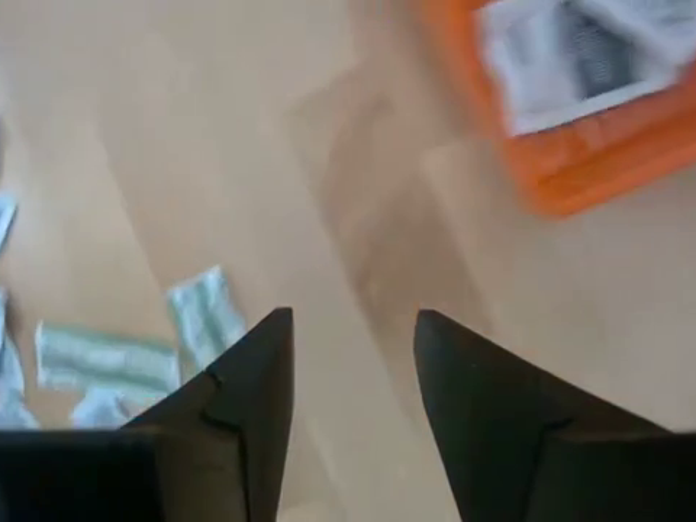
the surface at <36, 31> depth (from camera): 0.241 meters
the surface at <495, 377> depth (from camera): 0.074 meters
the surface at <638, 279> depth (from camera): 0.181 meters
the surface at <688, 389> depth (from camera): 0.178 meters
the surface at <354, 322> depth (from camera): 0.205 meters
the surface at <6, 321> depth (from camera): 0.249 meters
